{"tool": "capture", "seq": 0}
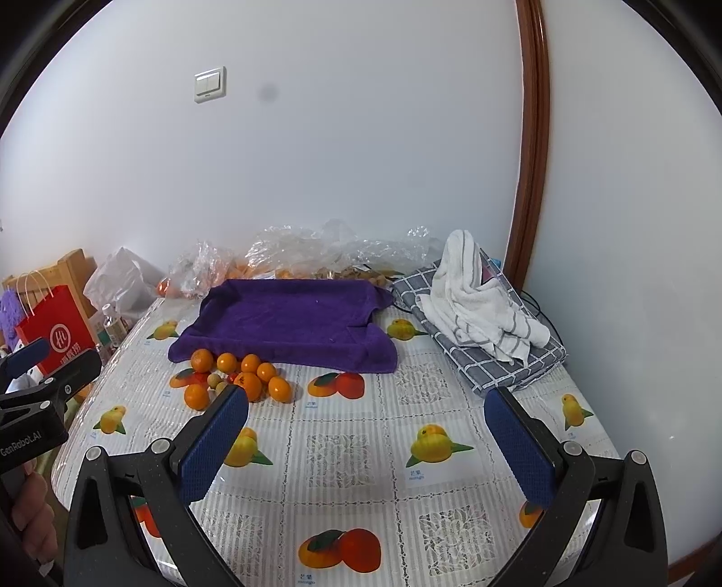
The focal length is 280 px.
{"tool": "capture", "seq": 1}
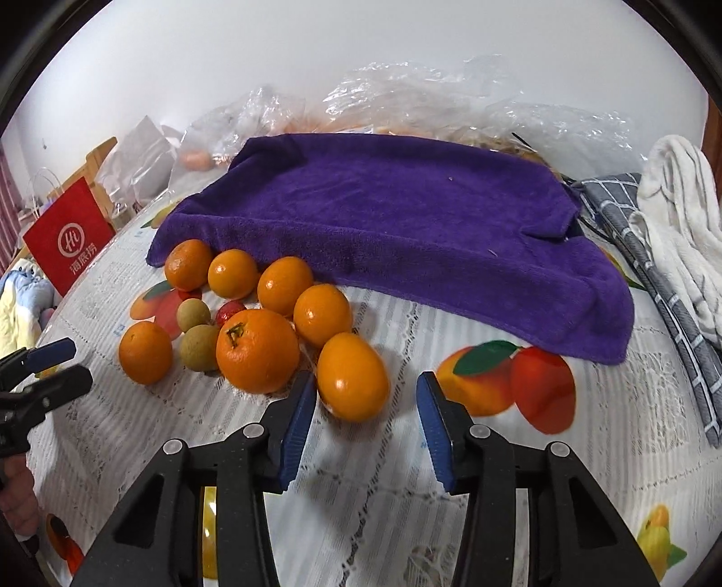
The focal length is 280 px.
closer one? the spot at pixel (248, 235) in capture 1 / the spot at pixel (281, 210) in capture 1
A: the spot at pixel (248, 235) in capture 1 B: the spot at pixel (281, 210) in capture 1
A

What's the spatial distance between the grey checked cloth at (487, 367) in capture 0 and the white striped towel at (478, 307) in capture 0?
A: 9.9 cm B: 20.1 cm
A

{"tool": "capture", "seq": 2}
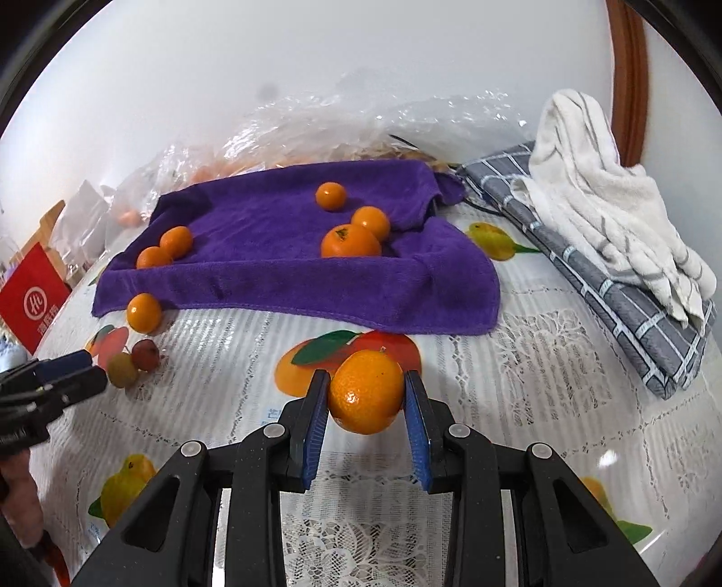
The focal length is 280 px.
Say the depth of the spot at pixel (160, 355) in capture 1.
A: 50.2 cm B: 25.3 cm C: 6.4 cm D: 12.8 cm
D

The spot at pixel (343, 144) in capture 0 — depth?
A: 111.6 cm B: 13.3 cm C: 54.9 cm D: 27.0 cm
C

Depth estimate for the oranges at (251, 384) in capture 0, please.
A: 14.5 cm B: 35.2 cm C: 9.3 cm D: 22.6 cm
B

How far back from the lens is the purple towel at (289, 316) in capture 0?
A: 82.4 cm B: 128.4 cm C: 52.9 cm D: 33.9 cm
C

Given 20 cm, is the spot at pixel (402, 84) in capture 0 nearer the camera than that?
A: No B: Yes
A

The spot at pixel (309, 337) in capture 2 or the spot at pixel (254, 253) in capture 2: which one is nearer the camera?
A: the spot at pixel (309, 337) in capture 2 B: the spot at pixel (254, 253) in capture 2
A

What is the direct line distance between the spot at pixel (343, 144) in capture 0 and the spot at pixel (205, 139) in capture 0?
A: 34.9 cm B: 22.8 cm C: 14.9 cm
A

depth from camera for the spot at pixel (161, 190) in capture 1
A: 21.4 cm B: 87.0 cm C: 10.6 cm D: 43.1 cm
D

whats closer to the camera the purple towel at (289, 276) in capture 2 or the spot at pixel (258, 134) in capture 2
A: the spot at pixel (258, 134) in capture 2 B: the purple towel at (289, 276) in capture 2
B

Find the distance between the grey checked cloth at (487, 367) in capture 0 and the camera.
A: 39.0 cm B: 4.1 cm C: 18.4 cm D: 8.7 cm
A

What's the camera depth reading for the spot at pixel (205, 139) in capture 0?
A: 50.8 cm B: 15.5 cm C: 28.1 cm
A

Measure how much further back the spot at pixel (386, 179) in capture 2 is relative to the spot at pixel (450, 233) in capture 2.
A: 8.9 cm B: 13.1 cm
B

